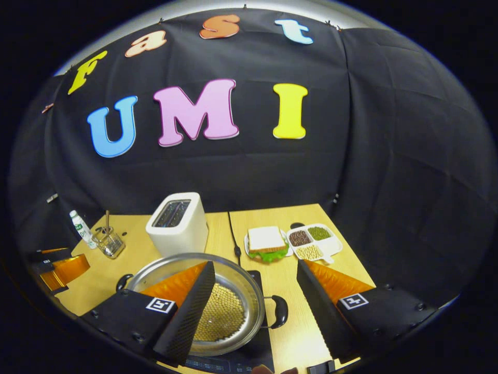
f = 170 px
If the white toaster were pushed straight away from the sandwich, which way would it move from the camera's view, left or right?
Answer: Left.
If we want the sandwich and the white toaster less likely to touch, which way should the white toaster be nudged sideways in the picture, left or right?
Answer: Left.
